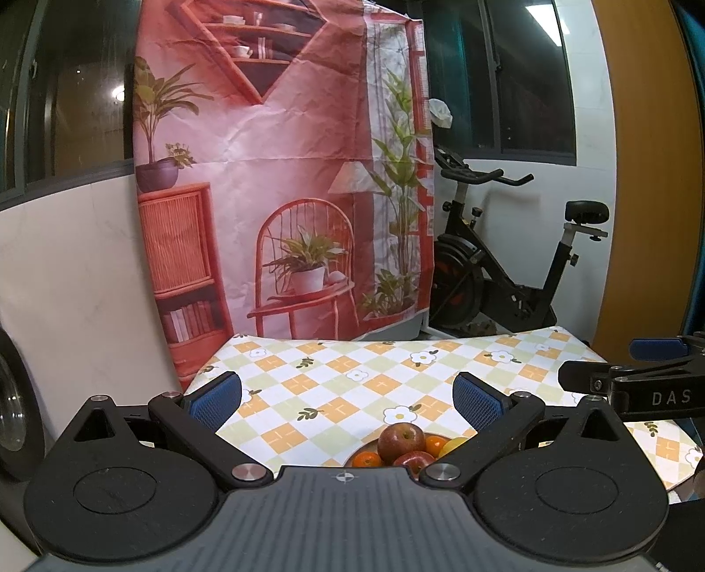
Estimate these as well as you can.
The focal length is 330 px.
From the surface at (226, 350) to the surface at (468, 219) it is 132 cm.
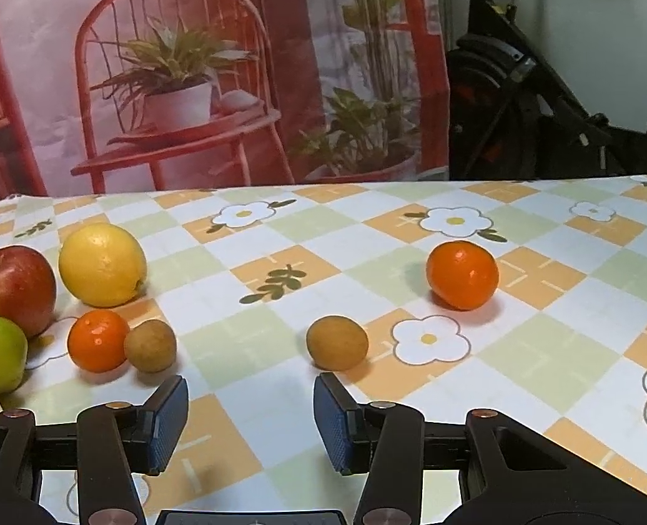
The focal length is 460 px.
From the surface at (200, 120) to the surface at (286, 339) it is 79 cm.
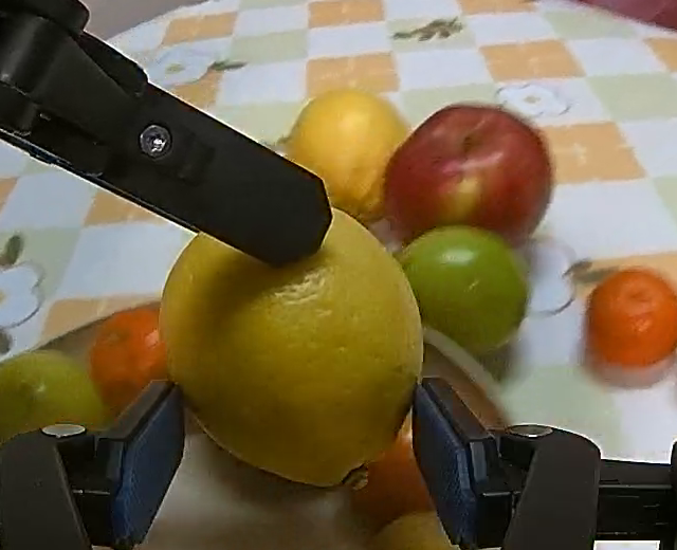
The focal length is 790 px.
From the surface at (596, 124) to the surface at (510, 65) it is 9 cm.
